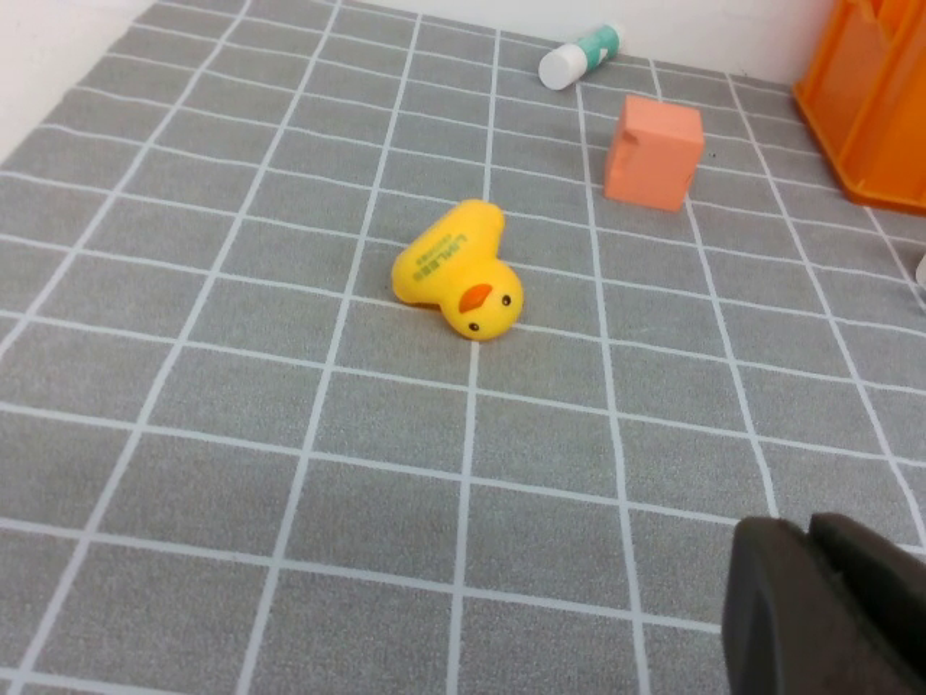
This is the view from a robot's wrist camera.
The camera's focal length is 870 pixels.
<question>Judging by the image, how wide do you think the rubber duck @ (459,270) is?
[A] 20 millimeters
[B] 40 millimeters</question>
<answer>[B]</answer>
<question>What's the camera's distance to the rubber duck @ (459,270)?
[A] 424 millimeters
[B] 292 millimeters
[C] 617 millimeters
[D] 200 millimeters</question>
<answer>[B]</answer>
